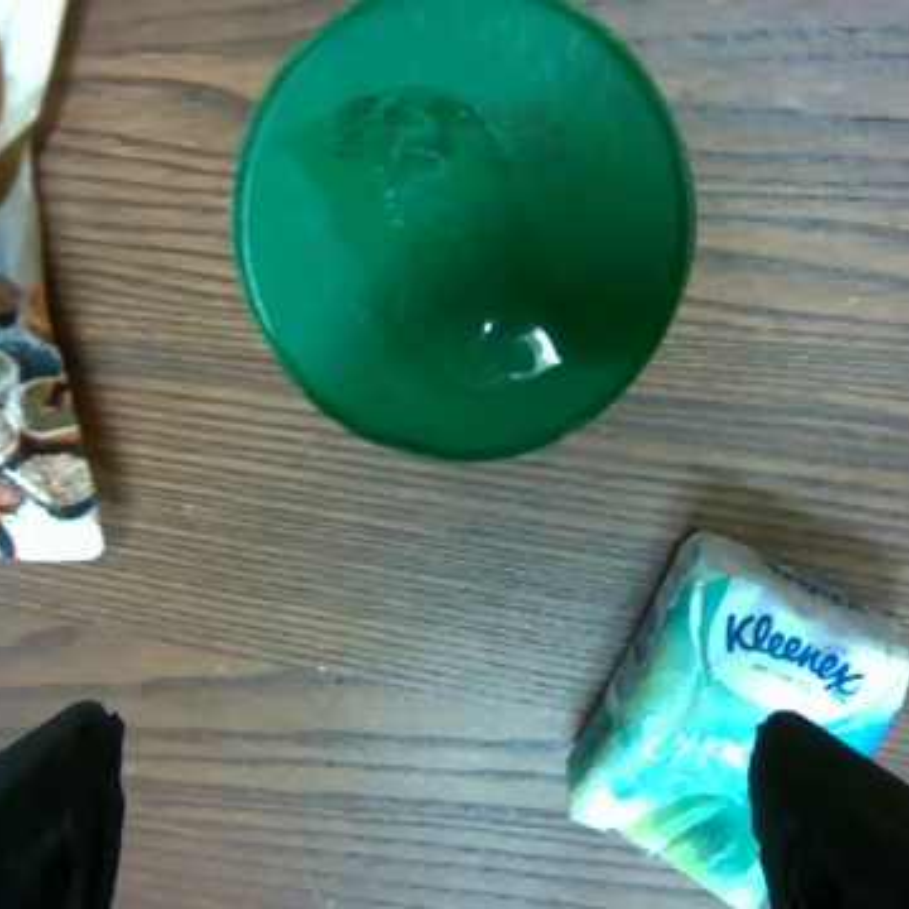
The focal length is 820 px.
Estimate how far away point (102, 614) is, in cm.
25.1
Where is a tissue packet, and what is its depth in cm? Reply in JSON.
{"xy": [758, 645], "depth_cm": 17.2}
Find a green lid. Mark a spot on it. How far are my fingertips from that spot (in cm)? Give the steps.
Where the fingertips would meet: pixel (455, 751), depth ≈ 9.5 cm
Green lid: pixel (468, 198), depth ≈ 10.8 cm
Forward = object depth - fingertip depth = 10.8 - 9.5 = 1.3 cm
Right of the fingertips ≈ 0.2 cm
Down from the fingertips ≈ -6.8 cm
Total distance = √(forward² + right² + down²) = √(1.3² + 0.2² + (-6.8)²) = 6.9 cm
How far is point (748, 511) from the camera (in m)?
0.20
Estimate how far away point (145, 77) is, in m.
0.20
